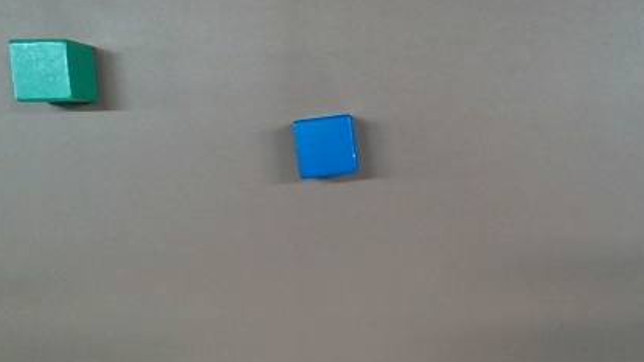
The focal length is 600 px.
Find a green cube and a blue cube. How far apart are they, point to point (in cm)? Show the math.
Green cube: pixel (51, 70), depth: about 49.4 cm
Blue cube: pixel (326, 148), depth: about 50.6 cm
Difference across the image: about 23.6 cm
Depth difference = 50.6 - 49.4 = 1.2 cm
Total distance = sqrt(difference across the image^2 + depth difference^2) = sqrt(23.6^2 + 1.2^2) = 23.6 cm
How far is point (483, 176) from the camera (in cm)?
56.2
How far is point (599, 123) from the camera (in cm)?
55.1
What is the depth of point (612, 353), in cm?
59.4
